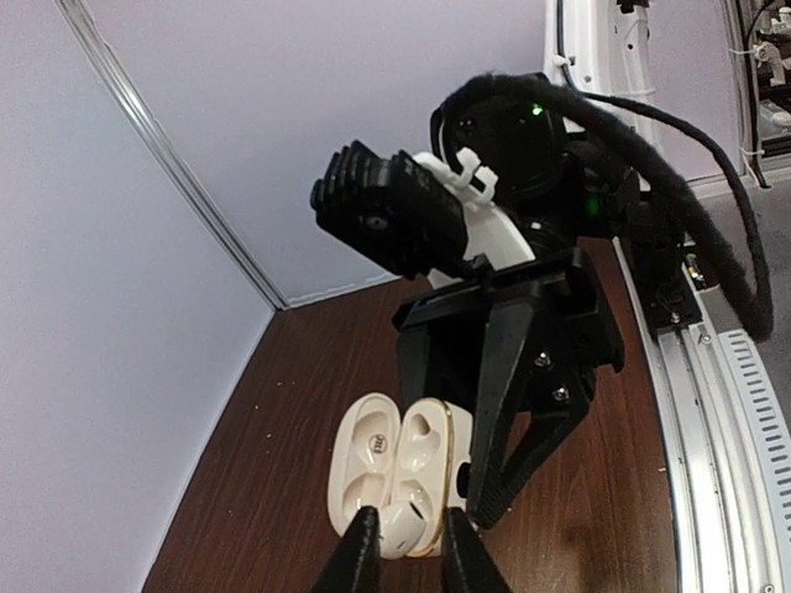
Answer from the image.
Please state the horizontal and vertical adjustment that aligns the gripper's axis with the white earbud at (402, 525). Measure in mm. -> 2 to the left and 17 down
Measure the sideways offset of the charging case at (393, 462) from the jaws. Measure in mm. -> 6 to the left
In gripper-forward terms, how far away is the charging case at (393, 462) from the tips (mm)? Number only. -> 41
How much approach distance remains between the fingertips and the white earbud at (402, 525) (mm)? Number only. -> 12
